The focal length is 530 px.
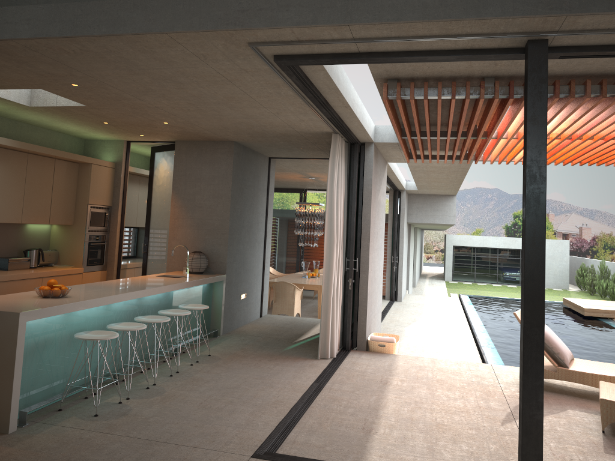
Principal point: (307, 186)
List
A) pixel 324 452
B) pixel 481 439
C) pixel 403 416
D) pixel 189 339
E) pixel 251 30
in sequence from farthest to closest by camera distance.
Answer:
pixel 189 339
pixel 403 416
pixel 481 439
pixel 324 452
pixel 251 30

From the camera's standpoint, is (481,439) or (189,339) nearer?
(481,439)

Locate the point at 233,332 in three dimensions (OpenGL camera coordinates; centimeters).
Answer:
(-114, -226, -818)

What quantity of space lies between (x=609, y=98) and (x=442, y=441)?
3.08m

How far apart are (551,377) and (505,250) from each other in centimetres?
2684

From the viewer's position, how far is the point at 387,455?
3997 mm

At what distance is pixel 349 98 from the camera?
5.51 meters

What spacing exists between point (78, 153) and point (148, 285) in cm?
358

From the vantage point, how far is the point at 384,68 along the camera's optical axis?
4.21m

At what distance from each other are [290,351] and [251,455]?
3.32 meters

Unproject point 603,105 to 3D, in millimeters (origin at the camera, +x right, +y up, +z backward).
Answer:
(2459, 666, -4411)

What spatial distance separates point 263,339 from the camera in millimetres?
7810

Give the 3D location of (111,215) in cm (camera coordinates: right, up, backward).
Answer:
(-318, -47, -860)

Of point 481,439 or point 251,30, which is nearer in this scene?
point 251,30

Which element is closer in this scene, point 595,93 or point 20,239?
point 595,93

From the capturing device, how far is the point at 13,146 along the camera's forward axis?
6.58 metres

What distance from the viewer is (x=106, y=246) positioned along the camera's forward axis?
27.9ft

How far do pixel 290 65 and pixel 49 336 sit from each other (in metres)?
3.12

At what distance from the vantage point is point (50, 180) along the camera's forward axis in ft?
24.7

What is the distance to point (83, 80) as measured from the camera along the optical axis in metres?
5.06

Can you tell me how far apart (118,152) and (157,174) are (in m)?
0.74

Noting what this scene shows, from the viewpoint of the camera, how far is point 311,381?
5.77 m

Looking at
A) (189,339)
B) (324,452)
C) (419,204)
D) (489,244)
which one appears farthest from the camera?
(489,244)
